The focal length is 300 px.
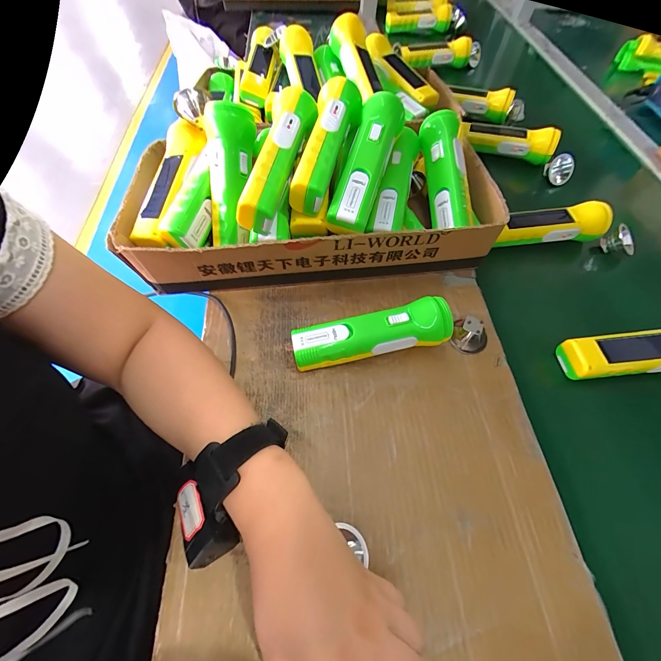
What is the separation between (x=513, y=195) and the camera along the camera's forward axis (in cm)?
58.3

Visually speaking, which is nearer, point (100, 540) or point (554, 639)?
point (554, 639)

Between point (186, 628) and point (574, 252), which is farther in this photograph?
point (574, 252)

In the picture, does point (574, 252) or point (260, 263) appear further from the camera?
point (574, 252)

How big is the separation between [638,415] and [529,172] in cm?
42.8

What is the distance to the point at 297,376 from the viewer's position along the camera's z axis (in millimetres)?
323

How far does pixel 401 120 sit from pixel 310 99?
105 mm

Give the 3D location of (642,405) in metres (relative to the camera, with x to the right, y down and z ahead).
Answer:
(0.363, 0.088, 0.351)

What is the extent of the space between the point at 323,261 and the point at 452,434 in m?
0.226

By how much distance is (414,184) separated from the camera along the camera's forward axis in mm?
431

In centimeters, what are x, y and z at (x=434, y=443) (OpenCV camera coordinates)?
(10.1, 10.9, 29.2)

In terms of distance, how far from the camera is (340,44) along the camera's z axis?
0.446m

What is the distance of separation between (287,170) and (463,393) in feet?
0.965

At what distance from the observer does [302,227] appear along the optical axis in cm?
33.2

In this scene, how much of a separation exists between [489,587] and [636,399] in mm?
286

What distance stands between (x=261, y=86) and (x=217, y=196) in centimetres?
27.3

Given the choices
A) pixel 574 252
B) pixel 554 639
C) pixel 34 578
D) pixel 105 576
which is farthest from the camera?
pixel 574 252

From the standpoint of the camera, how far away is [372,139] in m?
0.335

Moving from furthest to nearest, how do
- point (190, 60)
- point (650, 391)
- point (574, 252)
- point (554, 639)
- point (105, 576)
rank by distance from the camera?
1. point (190, 60)
2. point (574, 252)
3. point (650, 391)
4. point (105, 576)
5. point (554, 639)

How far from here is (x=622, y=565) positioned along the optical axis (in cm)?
34.2

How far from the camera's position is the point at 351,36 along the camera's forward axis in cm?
44.0

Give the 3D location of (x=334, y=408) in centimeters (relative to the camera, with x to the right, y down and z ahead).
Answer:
(0.4, 7.9, 30.7)

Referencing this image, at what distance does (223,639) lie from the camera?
0.220m
